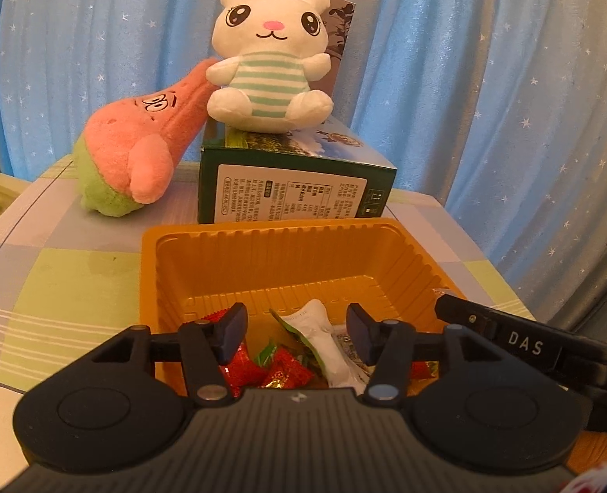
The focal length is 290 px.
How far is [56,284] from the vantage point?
0.722 feet

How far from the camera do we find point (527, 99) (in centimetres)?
48.7

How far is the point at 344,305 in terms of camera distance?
0.30 metres

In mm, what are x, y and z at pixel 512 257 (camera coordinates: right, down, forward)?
(714, 44, 814)

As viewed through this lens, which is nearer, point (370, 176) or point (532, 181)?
point (370, 176)

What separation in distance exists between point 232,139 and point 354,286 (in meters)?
0.21

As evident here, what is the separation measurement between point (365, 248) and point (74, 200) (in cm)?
40.4

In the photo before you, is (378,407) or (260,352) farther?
(260,352)

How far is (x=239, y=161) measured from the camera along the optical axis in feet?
0.83

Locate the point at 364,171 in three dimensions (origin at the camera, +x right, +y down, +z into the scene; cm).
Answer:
(6.4, -7.8, 29.3)

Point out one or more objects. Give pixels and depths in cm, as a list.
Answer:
- white striped bunny plush (267, 64): 23.7 cm
- orange plastic tray (290, 241): 28.2 cm
- green box (294, 186): 28.4 cm

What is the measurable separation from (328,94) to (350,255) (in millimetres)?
223

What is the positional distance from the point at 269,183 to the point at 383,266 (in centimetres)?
16.3

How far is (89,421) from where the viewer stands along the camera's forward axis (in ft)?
0.13

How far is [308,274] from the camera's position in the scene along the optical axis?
310 mm

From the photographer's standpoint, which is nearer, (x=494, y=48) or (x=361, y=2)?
(x=361, y=2)

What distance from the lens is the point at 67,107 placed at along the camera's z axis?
55.5 centimetres

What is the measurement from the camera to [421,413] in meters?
0.05
